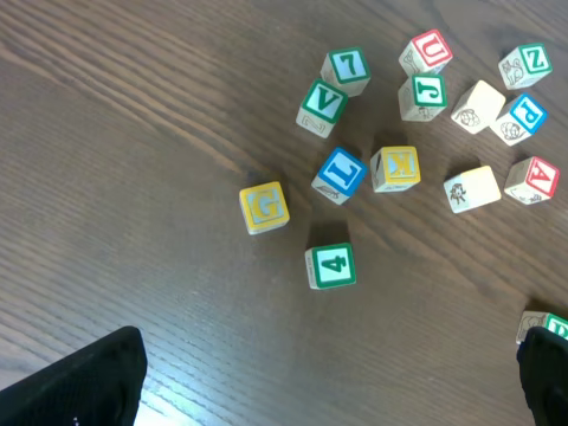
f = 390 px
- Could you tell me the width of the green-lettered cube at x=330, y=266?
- The width of the green-lettered cube at x=330, y=266 is 35 millimeters.
